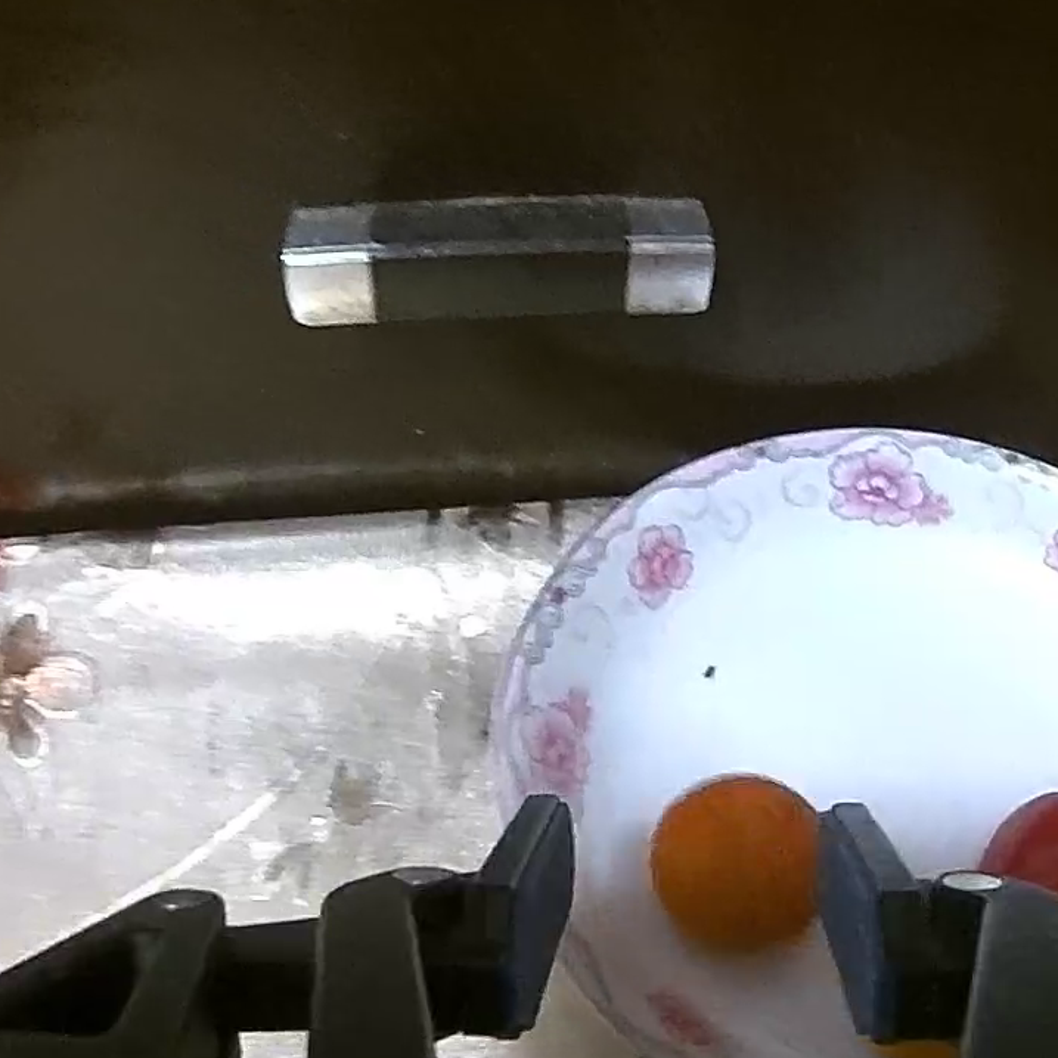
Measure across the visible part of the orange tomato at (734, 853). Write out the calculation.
Physical size ≈ 3.4 cm
Edges: (734, 775), (734, 952)
Size in pixels = 952 - 775 = 177 px
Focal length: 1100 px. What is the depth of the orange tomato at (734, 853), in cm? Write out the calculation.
Distance = focal length · physical size / size in pixels = 1100 · 3.4 / 177 = 21.1 cm
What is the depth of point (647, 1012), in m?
0.183
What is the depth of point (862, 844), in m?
0.126
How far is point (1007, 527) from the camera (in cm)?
27.8
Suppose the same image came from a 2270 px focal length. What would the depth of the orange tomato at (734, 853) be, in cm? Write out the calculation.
Distance = focal length · physical size / size in pixels = 2270 · 3.4 / 177 = 43.6 cm
